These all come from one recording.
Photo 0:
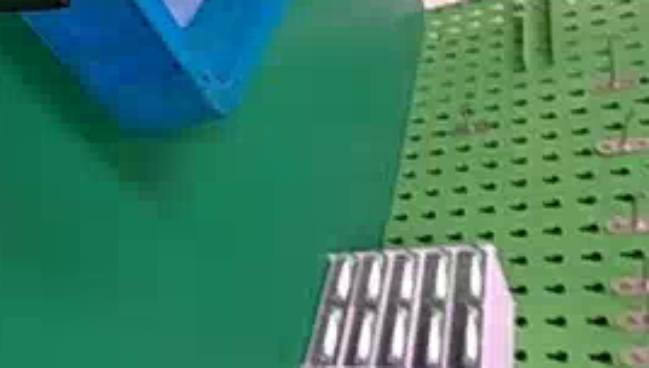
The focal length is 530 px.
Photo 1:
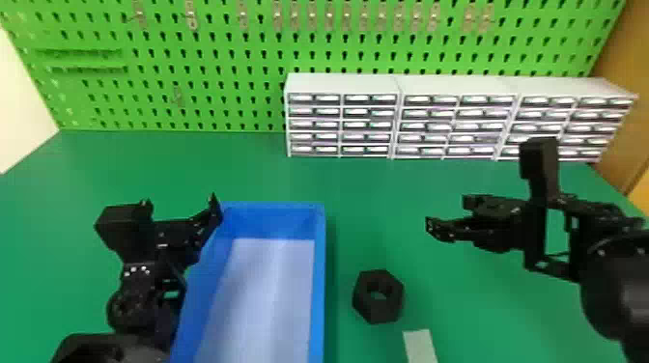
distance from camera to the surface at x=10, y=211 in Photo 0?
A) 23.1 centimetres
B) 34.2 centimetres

B

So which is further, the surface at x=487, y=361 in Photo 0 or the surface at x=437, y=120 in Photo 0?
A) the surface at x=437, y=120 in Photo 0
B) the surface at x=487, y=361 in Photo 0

A

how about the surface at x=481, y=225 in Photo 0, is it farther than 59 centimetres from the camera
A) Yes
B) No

A

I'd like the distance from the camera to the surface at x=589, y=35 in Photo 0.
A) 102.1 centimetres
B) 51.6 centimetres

A

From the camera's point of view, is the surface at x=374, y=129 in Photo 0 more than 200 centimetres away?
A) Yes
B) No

B

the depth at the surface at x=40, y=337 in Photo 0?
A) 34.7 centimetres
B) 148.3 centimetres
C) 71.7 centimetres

A

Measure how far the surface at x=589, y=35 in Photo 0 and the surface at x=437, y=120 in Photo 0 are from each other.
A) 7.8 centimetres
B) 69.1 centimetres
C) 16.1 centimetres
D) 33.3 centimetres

D

